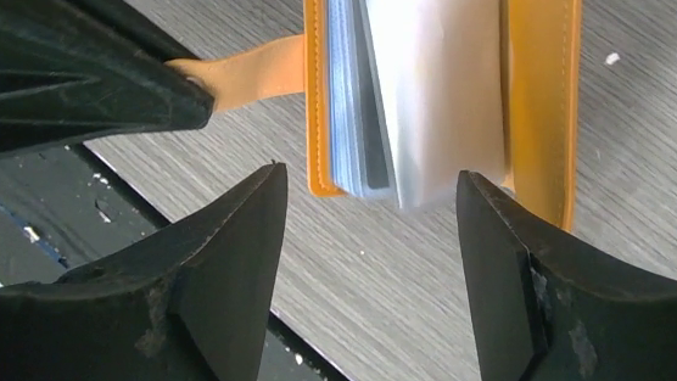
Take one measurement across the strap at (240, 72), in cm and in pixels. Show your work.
Real size: about 1.7 cm
Edge pixels: (237, 54), (247, 104)
Size in the image = sqrt((247 - 237)^2 + (104 - 54)^2) = 51 px
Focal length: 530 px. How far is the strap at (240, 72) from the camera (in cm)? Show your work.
Depth = focal length * real size / size in the image = 530 * 1.7 / 51 = 17.7 cm
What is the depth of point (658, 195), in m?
0.204
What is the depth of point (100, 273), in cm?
7.5
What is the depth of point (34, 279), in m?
0.298
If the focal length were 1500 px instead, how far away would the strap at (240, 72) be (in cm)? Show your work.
Depth = focal length * real size / size in the image = 1500 * 1.7 / 51 = 50.0 cm
